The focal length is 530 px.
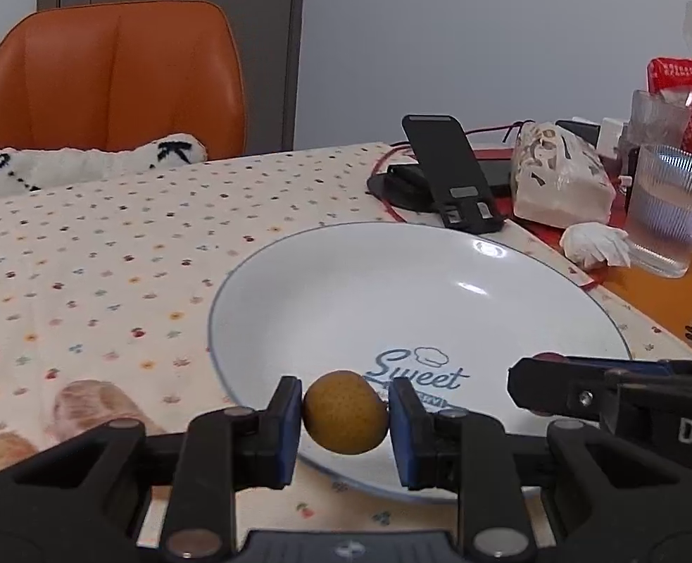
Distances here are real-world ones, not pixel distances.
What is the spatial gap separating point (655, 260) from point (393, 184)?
0.820ft

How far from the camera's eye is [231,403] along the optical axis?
24.2cm

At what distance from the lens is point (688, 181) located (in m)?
0.359

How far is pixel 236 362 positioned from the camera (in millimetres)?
223

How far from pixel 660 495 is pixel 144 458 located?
3.57 inches

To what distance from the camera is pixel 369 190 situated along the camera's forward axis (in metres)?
0.479

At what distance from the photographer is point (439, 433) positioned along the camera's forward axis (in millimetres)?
112

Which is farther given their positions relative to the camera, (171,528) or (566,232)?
(566,232)

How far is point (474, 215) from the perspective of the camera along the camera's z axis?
0.424 metres

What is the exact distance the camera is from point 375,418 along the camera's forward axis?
0.469 feet

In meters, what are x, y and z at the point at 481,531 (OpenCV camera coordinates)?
(0.018, 0.034, 0.064)

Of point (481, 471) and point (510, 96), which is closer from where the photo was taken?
point (481, 471)

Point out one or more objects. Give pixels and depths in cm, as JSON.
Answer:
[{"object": "white plate", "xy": [326, 288], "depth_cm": 30.3}, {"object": "yellow-brown speckled fruit", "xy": [345, 413], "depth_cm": 14.2}]

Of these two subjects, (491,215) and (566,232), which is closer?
(566,232)

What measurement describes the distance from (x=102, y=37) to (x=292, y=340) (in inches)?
26.98

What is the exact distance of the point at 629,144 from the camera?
0.546 meters

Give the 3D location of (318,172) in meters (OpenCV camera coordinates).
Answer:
(-0.027, -0.105, 0.499)

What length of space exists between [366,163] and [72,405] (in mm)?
411
